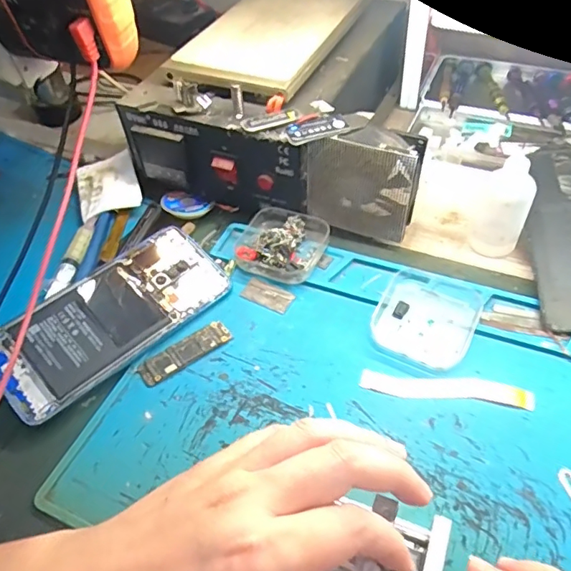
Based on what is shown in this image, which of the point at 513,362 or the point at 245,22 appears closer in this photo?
the point at 513,362

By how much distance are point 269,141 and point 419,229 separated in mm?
145

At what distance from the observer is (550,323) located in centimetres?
33.8

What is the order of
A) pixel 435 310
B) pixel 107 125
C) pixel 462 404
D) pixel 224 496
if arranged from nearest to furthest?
pixel 224 496 → pixel 462 404 → pixel 435 310 → pixel 107 125

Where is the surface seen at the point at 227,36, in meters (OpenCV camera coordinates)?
(-0.049, -0.213, 0.436)

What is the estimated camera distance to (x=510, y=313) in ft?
1.14

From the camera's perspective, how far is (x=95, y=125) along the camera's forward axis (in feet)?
1.67

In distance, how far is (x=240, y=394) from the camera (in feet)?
1.08

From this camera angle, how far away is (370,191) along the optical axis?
38.3 centimetres

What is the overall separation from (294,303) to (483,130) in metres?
0.27

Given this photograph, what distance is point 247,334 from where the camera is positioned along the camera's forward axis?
0.36 metres

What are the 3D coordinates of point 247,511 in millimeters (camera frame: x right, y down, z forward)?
(-15, 89, 201)

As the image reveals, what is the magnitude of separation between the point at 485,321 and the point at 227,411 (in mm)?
181

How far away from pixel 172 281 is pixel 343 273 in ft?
0.42

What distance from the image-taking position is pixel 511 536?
264 mm

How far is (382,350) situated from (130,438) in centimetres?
17.1

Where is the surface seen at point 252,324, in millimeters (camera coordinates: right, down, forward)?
(-24, 28, 365)

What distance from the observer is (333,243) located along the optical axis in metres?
0.41

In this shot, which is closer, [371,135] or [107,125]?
[371,135]

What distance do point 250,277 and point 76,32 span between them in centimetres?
19.6

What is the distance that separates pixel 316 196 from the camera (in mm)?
398

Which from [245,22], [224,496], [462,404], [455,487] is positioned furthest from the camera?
[245,22]

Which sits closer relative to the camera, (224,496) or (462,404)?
(224,496)
